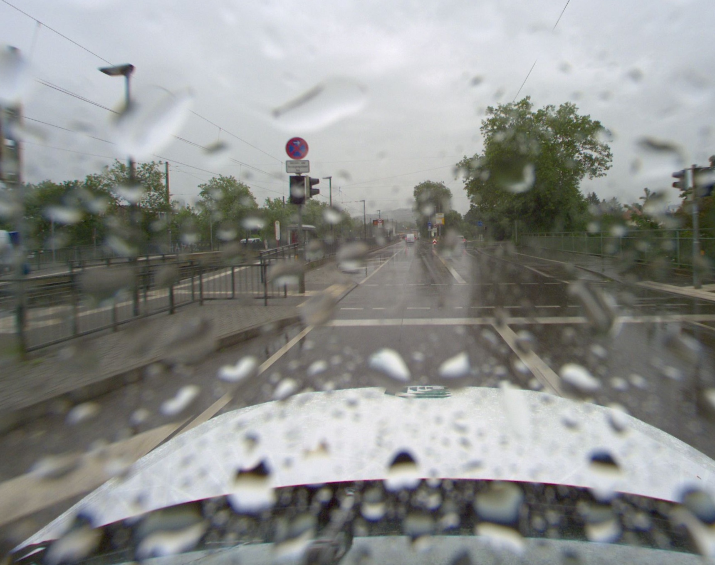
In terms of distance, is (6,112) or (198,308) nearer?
(6,112)

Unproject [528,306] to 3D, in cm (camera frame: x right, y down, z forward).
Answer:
(361, 51, 817)

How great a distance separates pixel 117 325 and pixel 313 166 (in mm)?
5680

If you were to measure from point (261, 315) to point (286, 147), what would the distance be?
474cm

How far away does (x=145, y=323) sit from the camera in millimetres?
7250

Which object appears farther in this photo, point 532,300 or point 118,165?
point 118,165

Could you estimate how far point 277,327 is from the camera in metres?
7.11

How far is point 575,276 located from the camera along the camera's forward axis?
44.0ft

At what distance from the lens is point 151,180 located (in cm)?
4818

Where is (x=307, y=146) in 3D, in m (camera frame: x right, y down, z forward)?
(-1.28, -3.54, 10.55)

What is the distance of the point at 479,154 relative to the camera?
38030mm

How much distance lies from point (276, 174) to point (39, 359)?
21.3 feet

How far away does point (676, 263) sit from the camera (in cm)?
1316

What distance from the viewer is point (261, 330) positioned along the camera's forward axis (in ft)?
22.3

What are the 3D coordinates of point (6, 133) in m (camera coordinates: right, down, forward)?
(-5.40, -2.34, 6.89)

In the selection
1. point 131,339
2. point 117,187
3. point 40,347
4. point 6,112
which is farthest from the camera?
point 117,187

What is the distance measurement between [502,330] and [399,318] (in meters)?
1.96

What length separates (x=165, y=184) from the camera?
160 ft

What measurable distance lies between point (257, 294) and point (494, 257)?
17.1m

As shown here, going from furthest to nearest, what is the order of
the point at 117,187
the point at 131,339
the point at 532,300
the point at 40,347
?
1. the point at 117,187
2. the point at 532,300
3. the point at 131,339
4. the point at 40,347

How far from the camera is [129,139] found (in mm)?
7732

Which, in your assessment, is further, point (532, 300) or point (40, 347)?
point (532, 300)

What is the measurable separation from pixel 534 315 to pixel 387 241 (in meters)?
56.0
